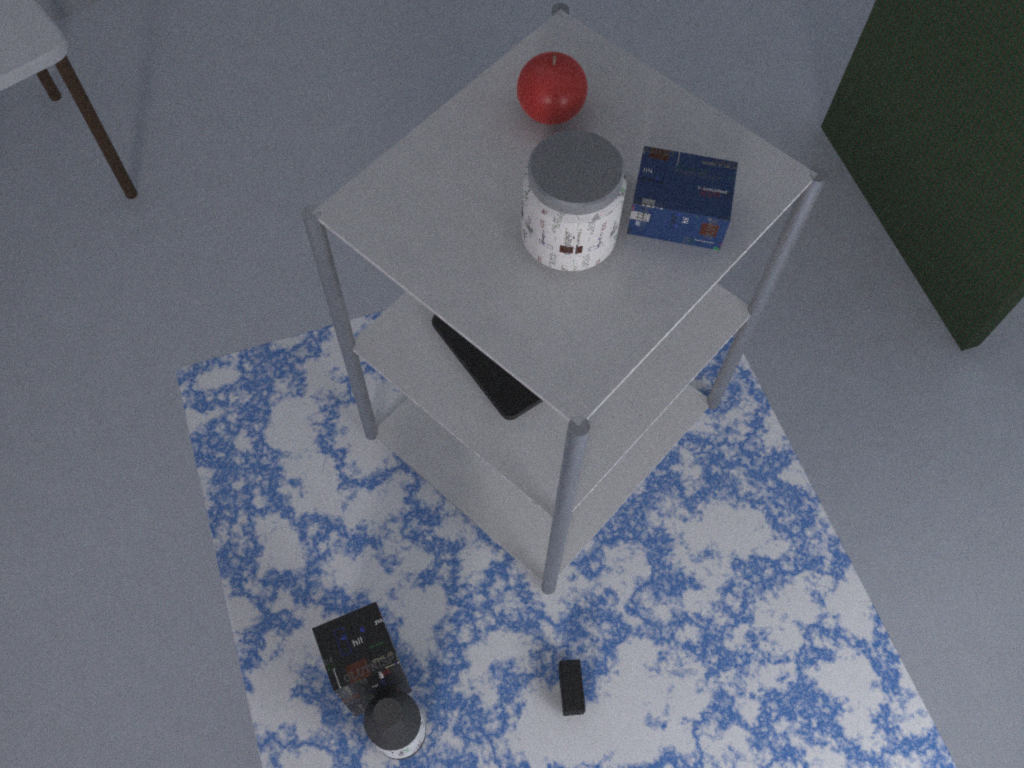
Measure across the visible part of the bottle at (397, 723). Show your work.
Physical size: about 6.0 cm
Opposite edges: (369, 737), (420, 712)
Size in the image = sqrt((420 - 369)^2 + (737 - 712)^2) = 57 px
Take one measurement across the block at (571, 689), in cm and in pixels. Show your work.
Physical size: about 6.1 cm
Opposite edges: (569, 660), (574, 714)
Size in the image = sqrt((574 - 569)^2 + (714 - 660)^2) = 54 px
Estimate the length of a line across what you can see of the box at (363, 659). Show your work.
Physical size: about 7.4 cm
Opposite edges: (328, 674), (394, 647)
Size in the image = sqrt((394 - 328)^2 + (674 - 647)^2) = 71 px
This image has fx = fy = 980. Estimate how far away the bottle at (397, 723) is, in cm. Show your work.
Depth = focal length * physical size / size in the image = 980 * 6.0 / 57 = 103.2 cm
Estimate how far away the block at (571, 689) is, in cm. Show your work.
Depth = focal length * physical size / size in the image = 980 * 6.1 / 54 = 110.7 cm
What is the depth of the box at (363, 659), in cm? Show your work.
Depth = focal length * physical size / size in the image = 980 * 7.4 / 71 = 102.1 cm
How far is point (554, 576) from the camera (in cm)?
117.1
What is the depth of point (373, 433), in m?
1.320
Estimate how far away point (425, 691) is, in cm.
118.8
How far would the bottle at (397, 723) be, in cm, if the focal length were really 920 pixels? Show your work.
Depth = focal length * physical size / size in the image = 920 * 6.0 / 57 = 96.8 cm
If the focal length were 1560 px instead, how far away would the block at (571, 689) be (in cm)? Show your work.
Depth = focal length * physical size / size in the image = 1560 * 6.1 / 54 = 176.2 cm
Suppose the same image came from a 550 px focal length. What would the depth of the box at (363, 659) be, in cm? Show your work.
Depth = focal length * physical size / size in the image = 550 * 7.4 / 71 = 57.3 cm
